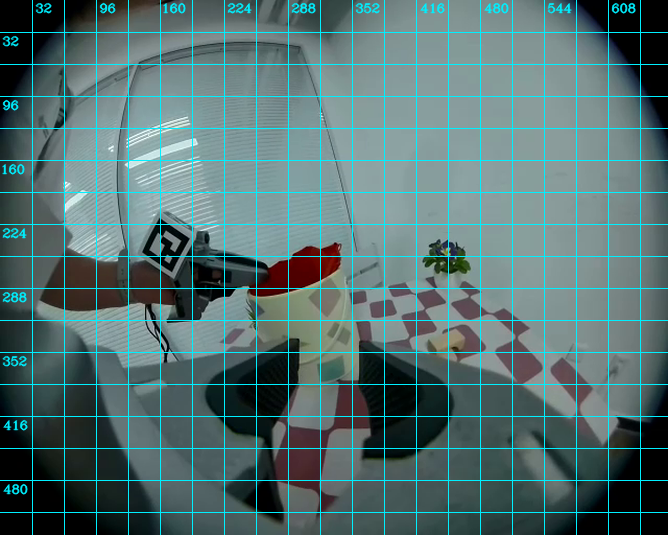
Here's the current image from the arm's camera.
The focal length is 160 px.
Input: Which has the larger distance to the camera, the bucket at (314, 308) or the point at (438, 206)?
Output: the point at (438, 206)
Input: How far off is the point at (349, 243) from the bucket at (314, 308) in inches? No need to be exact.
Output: 28 in
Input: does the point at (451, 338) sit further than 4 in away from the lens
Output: yep
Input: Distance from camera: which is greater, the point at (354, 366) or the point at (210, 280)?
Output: the point at (354, 366)
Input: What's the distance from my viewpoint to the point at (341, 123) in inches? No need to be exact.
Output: 29 in
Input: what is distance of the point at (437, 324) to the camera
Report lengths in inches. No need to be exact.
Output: 12 in
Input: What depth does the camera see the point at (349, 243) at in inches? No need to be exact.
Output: 35 in
